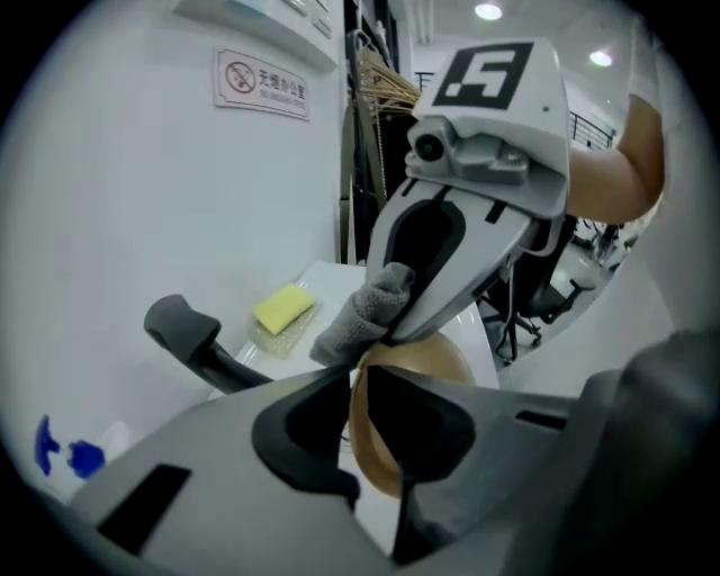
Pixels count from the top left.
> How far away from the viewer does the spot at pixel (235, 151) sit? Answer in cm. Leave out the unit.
19
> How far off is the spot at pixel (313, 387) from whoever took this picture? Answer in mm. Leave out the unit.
58
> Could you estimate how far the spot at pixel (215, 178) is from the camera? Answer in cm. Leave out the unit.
18
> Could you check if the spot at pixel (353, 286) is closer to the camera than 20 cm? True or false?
false
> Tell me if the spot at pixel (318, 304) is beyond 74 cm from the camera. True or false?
false
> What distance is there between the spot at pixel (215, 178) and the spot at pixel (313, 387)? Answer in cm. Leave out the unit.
30
